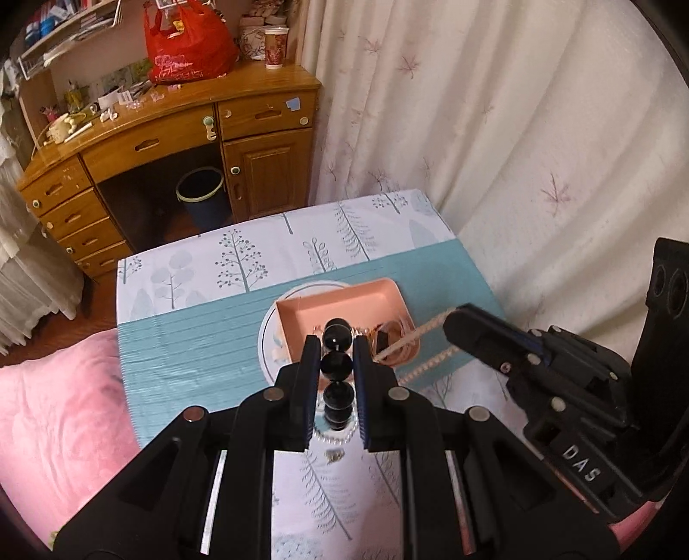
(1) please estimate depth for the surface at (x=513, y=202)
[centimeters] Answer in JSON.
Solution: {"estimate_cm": 39.0}
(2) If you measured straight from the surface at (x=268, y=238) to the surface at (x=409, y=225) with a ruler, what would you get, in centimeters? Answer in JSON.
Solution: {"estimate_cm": 28.8}
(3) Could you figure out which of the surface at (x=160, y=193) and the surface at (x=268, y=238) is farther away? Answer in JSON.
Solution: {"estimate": "surface at (x=160, y=193)"}
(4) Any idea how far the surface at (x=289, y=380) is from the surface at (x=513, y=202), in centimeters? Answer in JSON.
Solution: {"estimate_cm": 48.3}
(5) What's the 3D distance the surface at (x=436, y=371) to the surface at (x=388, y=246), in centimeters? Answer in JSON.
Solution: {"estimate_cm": 24.5}
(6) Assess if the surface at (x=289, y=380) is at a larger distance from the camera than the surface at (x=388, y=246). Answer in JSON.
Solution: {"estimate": false}
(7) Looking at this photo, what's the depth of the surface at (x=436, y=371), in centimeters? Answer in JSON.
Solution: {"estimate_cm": 38.6}
